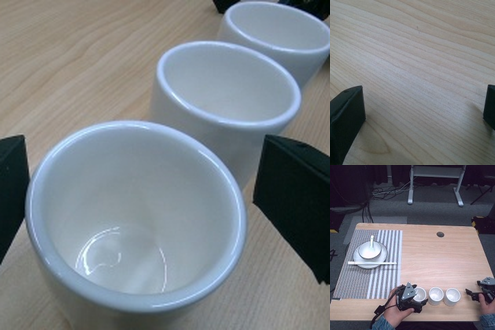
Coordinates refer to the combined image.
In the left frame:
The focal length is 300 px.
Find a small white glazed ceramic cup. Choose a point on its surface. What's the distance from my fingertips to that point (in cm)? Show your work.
Where the fingertips would meet: pixel (138, 152), depth ≈ 10.8 cm
Small white glazed ceramic cup: pixel (136, 223), depth ≈ 14.3 cm
Forward = object depth - fingertip depth = 14.3 - 10.8 = 3.5 cm
Right of the fingertips ≈ 0.1 cm
Down from the fingertips ≈ 3.2 cm
Total distance = √(forward² + right² + down²) = √(3.5² + 0.1² + 3.2²) = 4.7 cm
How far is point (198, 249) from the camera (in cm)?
11.2
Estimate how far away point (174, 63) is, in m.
0.144
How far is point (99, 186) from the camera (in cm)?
12.2
